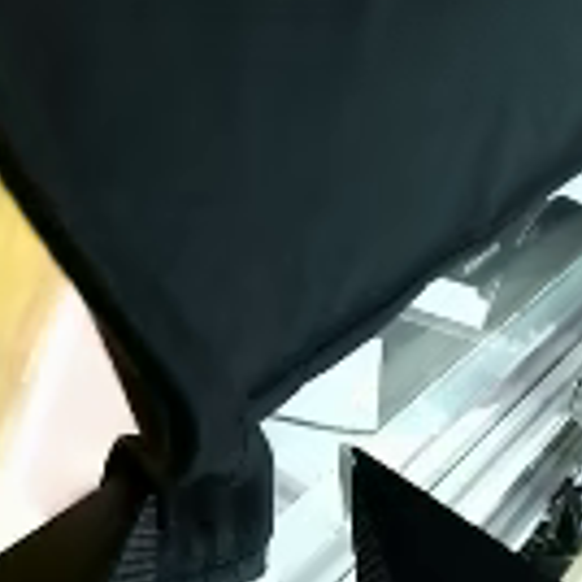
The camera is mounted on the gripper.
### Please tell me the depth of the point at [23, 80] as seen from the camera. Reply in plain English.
The depth at the point at [23, 80] is 14 centimeters.

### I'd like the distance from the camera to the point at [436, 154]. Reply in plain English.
The point at [436, 154] appears at a camera distance of 26 centimeters.

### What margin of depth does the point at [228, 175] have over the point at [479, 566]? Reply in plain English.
How much farther the point at [228, 175] is than the point at [479, 566] from the camera: 10 centimeters.

